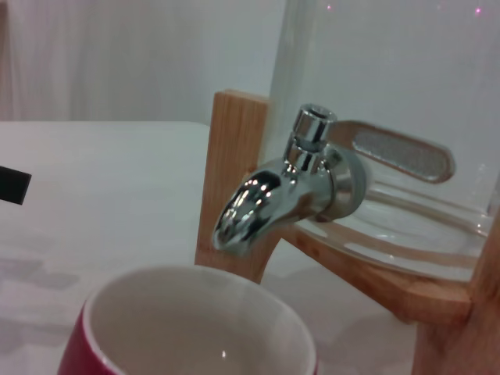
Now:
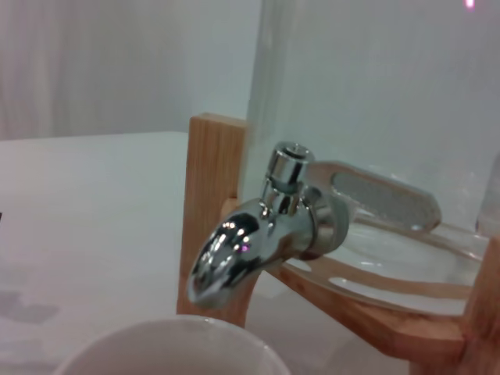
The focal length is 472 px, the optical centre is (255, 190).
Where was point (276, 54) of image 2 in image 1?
[304, 26]
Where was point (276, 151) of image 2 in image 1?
[302, 111]
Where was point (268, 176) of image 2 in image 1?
[293, 136]
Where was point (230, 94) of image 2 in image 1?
[247, 90]
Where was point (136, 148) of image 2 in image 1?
[153, 139]
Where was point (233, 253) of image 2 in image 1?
[255, 208]
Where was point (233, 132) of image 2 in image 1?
[256, 108]
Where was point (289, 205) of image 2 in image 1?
[311, 163]
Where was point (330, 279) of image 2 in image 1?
[344, 244]
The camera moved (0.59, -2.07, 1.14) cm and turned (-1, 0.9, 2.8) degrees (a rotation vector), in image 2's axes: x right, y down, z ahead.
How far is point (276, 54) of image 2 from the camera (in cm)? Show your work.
In image 1: (304, 26)
Lens distortion: small
With the camera's turn undone = (304, 26) rotated by (1, -0.9, -2.8) degrees = (288, 15)
Disparity in y = 15 - 54 = -39 px
Pixels from centre = 15 - 190 = -175 px
Depth = (focal length × move down - pixels from centre × move ahead) / disparity = (472 × (-2.07) - (-175) × 1.14) / (-39) = (-977.04 - (-199.5)) / (-39) = -777.54 / (-39) = 19.9 cm
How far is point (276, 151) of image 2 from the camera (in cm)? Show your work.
In image 1: (302, 111)
Lens distortion: small
With the camera's turn undone = (302, 111) rotated by (1, -0.9, -2.8) degrees = (291, 101)
Disparity in y = 101 - 151 = -50 px
Pixels from centre = 101 - 190 = -89 px
Depth = (focal length × move down - pixels from centre × move ahead) / disparity = (472 × (-2.07) - (-89) × 1.14) / (-50) = (-977.04 - (-101.46)) / (-50) = -875.58 / (-50) = 17.5 cm
